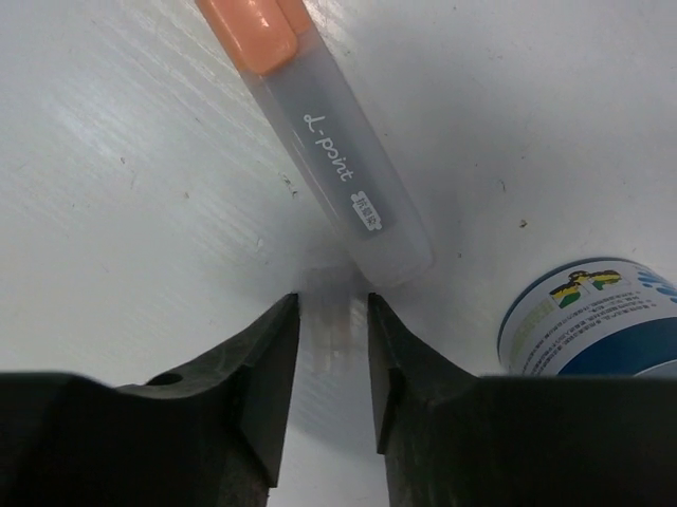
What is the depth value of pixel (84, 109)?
Around 12.4 centimetres.
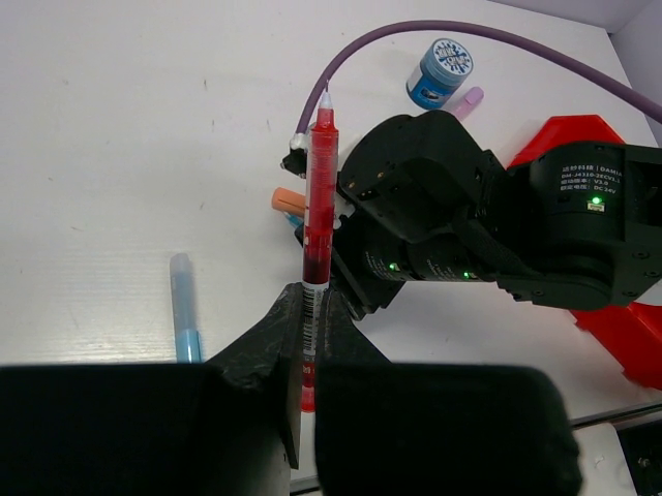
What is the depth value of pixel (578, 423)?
Around 48.0 centimetres.
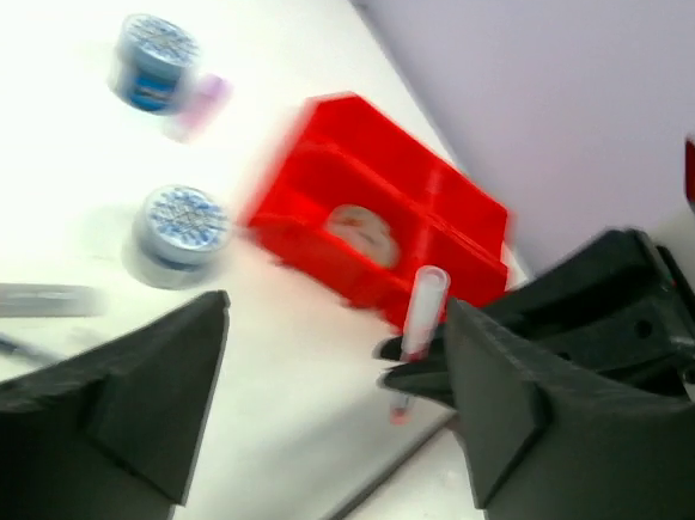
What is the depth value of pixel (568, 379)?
Around 8.1 centimetres.
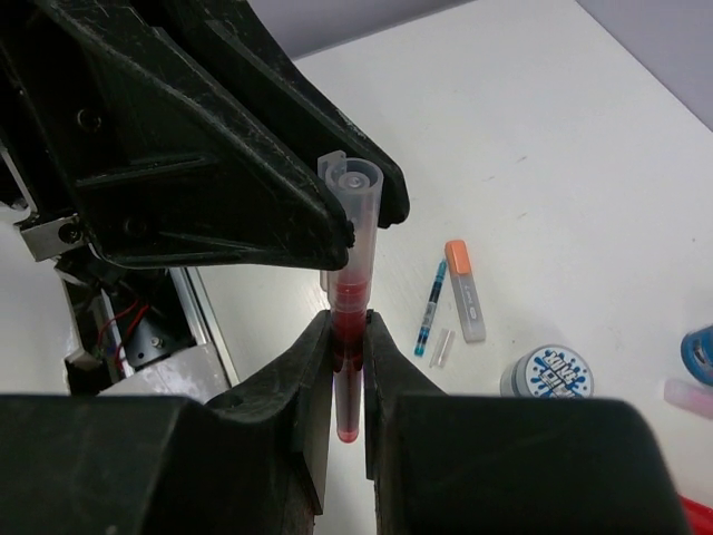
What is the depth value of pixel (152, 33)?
Around 10.4 centimetres.
